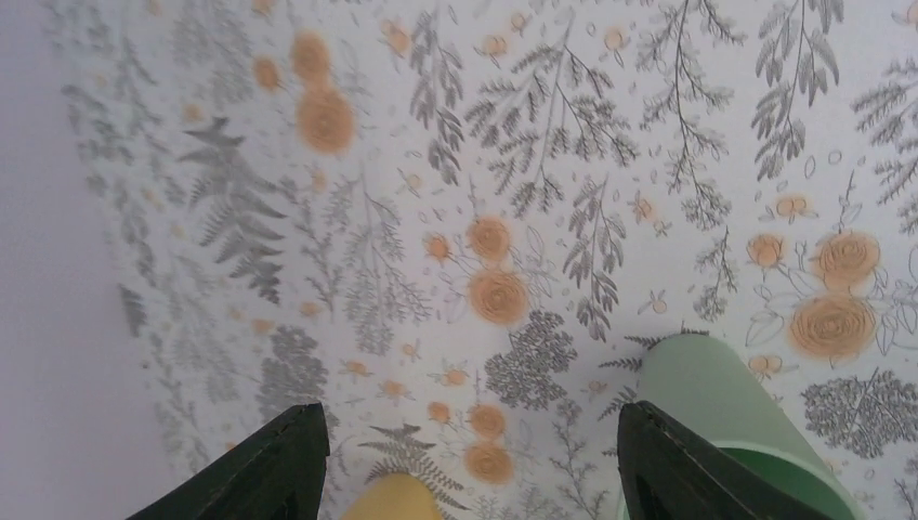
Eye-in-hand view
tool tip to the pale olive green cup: 16.3 centimetres
